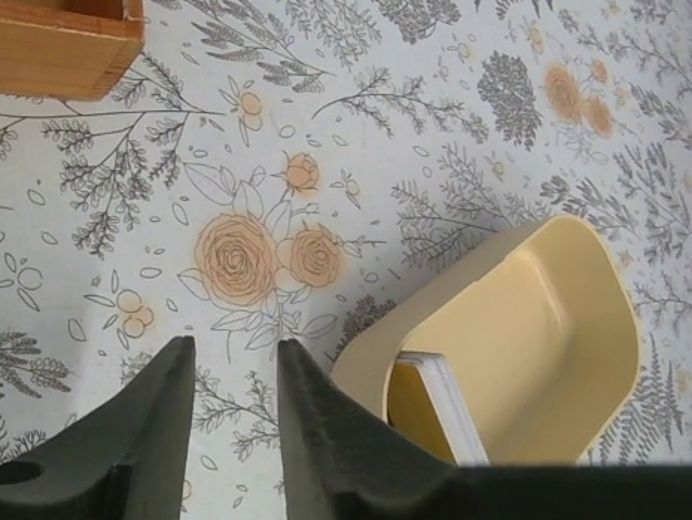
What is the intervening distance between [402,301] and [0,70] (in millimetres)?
203

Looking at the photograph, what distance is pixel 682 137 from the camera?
552 millimetres

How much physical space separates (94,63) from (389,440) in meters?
0.171

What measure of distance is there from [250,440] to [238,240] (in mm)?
81

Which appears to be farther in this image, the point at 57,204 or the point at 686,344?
the point at 686,344

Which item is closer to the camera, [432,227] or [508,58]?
[432,227]

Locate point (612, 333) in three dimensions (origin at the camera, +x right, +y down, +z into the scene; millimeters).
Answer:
(141, 39, 368)

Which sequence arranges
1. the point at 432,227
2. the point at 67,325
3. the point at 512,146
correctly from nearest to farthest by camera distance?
the point at 67,325, the point at 432,227, the point at 512,146

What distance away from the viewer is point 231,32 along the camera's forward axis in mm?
282

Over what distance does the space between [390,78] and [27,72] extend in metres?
0.195

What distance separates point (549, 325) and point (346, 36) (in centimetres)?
19.8

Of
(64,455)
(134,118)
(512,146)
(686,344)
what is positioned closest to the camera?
(64,455)

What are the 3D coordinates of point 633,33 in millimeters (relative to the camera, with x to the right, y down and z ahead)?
(219, -175, 535)

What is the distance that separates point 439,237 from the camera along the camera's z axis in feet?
1.129

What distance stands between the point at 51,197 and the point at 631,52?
46.5 centimetres

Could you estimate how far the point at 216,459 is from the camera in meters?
0.239

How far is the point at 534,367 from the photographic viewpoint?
1.214 feet

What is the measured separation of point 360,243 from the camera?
30.8cm

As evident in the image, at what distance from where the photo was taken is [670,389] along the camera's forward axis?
465 millimetres

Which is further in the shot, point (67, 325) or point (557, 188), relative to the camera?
point (557, 188)

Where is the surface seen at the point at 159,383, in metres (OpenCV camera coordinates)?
(-0.032, 0.021, 0.107)

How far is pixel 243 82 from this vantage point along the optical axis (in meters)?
0.281

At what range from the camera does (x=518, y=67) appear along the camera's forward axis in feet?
1.386
